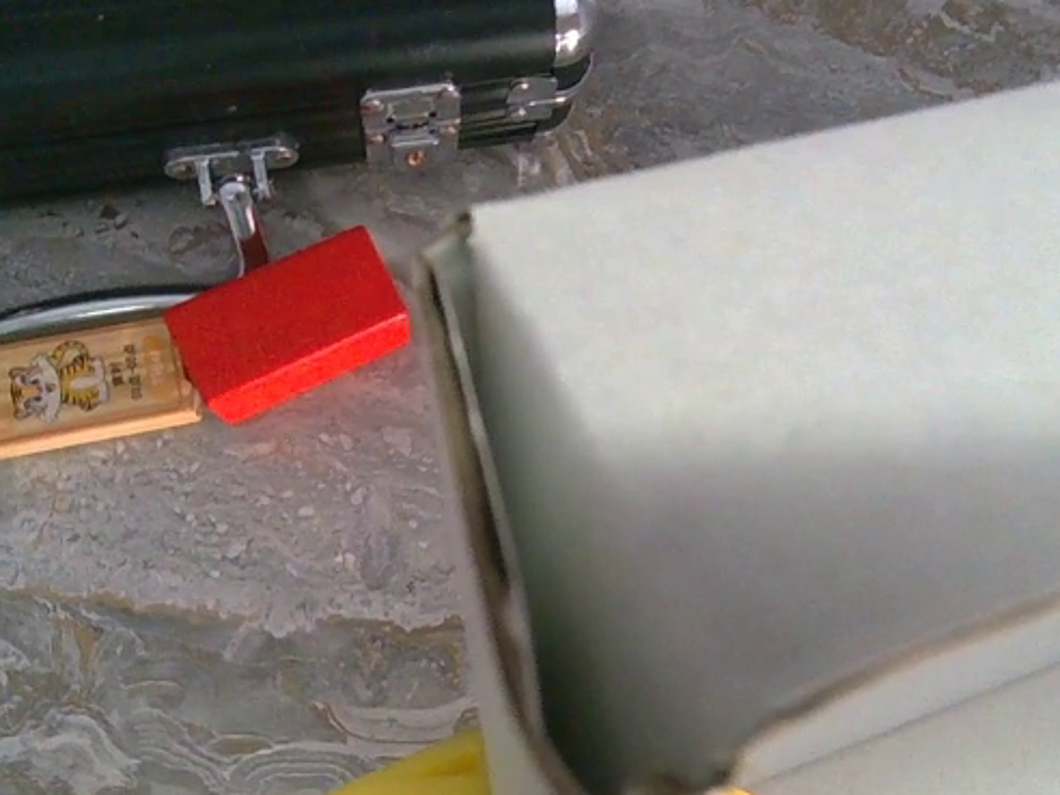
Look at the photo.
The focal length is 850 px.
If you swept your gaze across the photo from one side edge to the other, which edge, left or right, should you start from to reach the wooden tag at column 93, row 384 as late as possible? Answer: Right.
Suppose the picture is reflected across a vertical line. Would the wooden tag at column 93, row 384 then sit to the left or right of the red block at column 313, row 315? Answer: Right.
